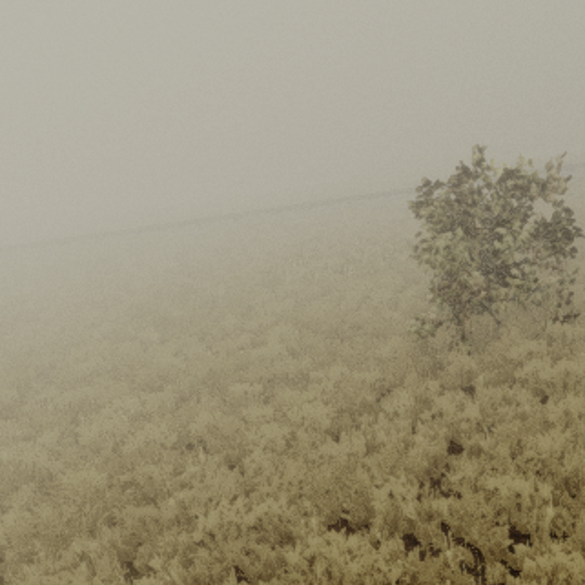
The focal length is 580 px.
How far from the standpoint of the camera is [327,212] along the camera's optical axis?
33.2 m

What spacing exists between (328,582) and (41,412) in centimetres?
682

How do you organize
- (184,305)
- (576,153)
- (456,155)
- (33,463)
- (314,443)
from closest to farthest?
(314,443) < (33,463) < (184,305) < (576,153) < (456,155)

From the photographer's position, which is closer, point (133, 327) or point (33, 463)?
point (33, 463)

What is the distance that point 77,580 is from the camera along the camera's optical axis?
17.5ft

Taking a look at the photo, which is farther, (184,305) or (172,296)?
(172,296)

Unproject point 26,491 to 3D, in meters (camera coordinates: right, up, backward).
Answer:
(-3.21, -2.50, -7.68)

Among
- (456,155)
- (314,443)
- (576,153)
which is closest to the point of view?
(314,443)

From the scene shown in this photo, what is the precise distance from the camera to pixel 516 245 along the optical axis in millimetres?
8886

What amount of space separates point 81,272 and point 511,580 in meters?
23.5

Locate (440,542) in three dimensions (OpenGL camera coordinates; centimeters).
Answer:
(142, -243, -526)

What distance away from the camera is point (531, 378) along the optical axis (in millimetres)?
7759

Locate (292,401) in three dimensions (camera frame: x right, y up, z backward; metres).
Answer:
(0.03, -1.62, -8.56)

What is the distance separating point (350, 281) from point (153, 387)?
6119 mm

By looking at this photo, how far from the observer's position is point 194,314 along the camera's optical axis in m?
14.4

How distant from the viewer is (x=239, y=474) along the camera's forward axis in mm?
6925

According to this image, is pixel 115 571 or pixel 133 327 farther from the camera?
pixel 133 327

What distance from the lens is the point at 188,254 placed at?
26.1 meters

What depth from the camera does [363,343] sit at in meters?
10.1

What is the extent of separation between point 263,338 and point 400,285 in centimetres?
427

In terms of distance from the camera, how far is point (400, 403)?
7.74 metres

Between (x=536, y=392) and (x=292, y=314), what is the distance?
5.87 m
